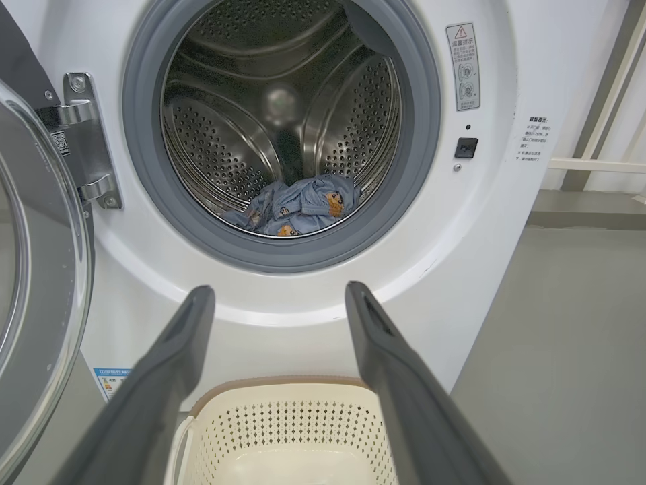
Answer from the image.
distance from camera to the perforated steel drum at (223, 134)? 615 millimetres
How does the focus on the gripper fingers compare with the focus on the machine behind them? Fingers blurry, machine sharper
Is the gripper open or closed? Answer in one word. Open
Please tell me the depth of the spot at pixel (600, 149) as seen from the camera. 1314 millimetres
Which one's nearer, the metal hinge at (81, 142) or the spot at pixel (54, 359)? the spot at pixel (54, 359)
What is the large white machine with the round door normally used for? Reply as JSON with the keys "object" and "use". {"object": "washing machine", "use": "washing clothes"}
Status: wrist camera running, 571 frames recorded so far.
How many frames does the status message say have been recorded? The status message says 571 frames have been recorded.
